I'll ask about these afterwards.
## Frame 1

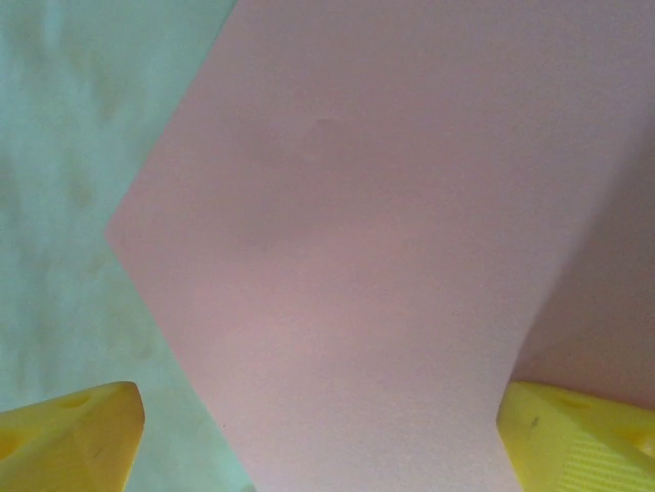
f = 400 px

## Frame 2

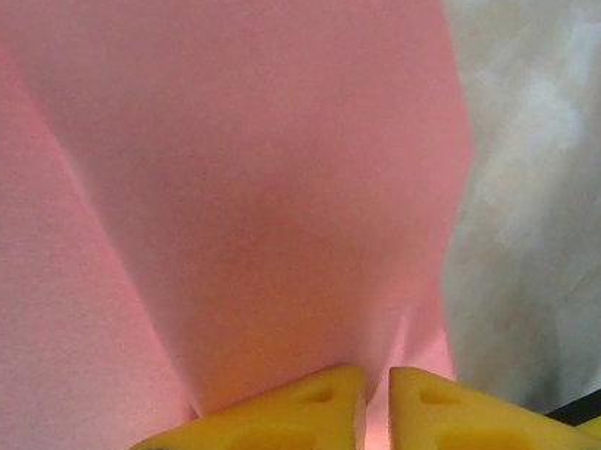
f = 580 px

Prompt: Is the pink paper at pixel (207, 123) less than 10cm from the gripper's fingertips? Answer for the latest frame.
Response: Yes.

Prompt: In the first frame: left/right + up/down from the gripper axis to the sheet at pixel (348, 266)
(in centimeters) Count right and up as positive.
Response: [+0.5, +2.3]

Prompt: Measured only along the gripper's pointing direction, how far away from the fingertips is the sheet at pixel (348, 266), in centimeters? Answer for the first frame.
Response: 2.4

